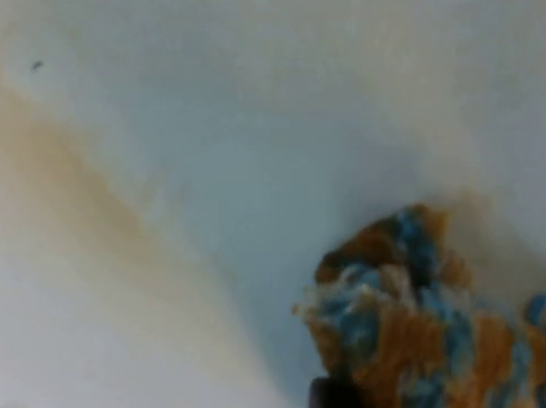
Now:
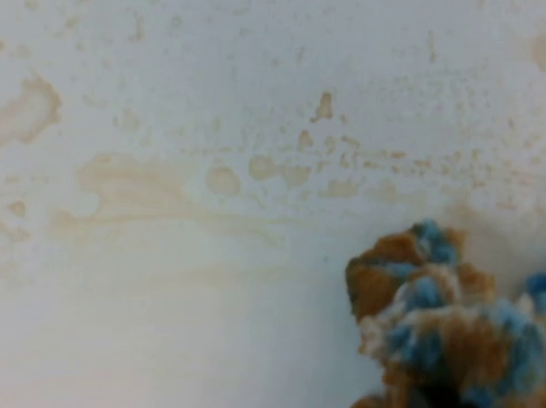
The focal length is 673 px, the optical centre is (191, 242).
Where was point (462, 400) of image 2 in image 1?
on the gripper
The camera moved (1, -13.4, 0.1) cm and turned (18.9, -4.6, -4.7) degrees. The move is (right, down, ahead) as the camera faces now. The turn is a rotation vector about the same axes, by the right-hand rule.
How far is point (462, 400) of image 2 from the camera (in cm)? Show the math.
Same point in image 1: it moves with the camera, so can't triangulate
Depth ≈ 10.3 cm
